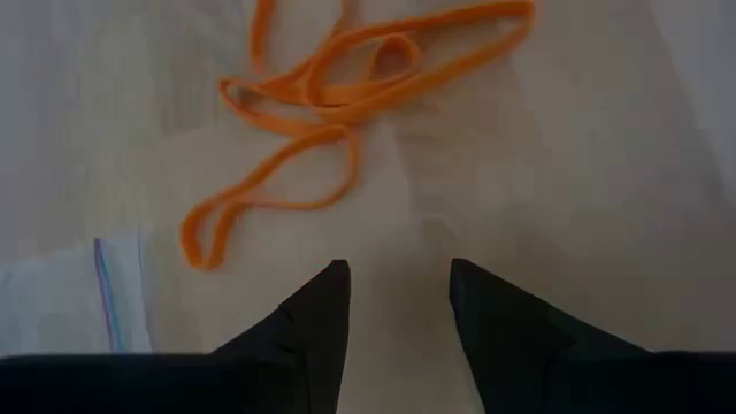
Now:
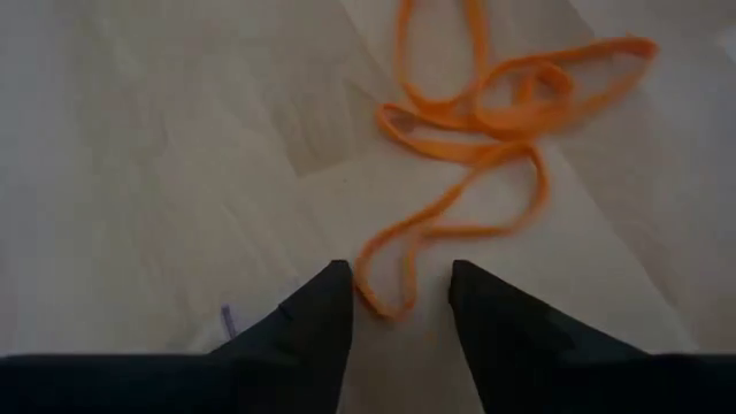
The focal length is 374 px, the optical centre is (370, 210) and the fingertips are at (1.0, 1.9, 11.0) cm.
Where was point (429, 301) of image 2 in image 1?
[237, 257]
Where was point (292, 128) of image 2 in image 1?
[170, 92]
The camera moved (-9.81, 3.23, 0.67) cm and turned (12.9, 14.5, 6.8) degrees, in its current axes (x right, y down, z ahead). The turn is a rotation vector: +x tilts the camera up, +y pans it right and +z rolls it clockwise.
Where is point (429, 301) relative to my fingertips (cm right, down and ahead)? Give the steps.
In image 1: (237, 257)
Lens distortion: small
With the camera's turn undone = (237, 257) rotated by (-12.9, -14.5, -6.8) degrees = (117, 386)
Disparity in x = 117 − 429 = -312 px
Pixels from centre = 117 − 370 = -253 px
Depth = (focal length × move right − pixels from centre × move ahead) ÷ disparity = (374 × (-9.81) − (-253) × 0.67) ÷ (-312) = (-3668.94 − (-169.51)) ÷ (-312) = -3499.43 ÷ (-312) = 11.2 cm
Right of the camera = (x − centre x) × depth ÷ focal length = (429 − 370) × 11.2 ÷ 374 = 1.8 cm
Down from the camera = (y − centre y) × depth ÷ focal length = (301 − 210) × 11.2 ÷ 374 = 2.7 cm
From the fingertips = (right, down, depth) − fingertips = (1.8, 2.7, 11.2) − (1.0, 1.9, 11.0) = (0.8, 0.8, 0.2) cm
Would closing now pinch that exact spot? yes
